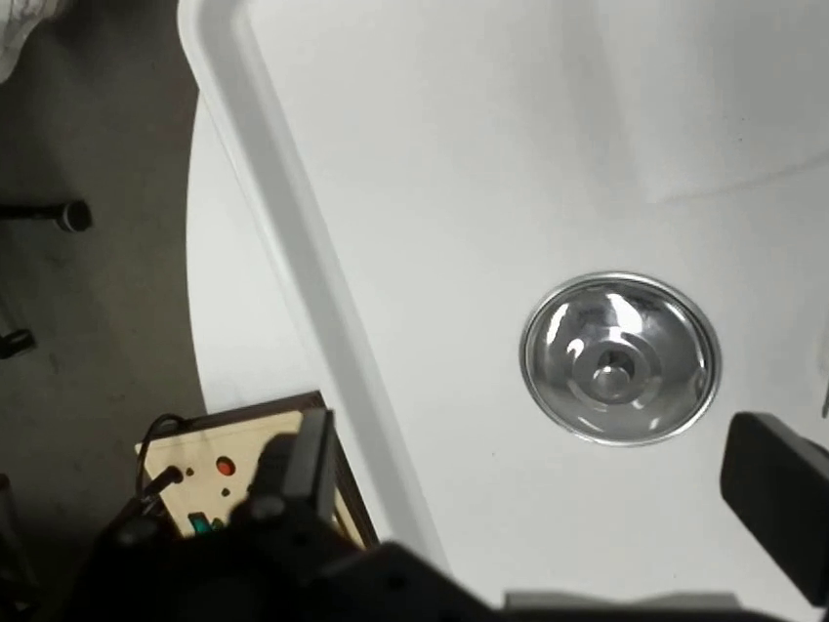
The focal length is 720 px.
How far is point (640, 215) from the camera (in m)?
0.315
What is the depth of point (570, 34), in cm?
29.4
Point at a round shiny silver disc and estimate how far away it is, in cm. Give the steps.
Position in the image: (618, 340)
Edges: (520, 359), (720, 359)
Span in the image = 720 − 520 = 200 px
Actual span ≈ 9.2 cm
Depth = focal length × actual span / span in the image = 720 × 9.2 / 200 = 33.1 cm
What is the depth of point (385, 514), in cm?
42.4
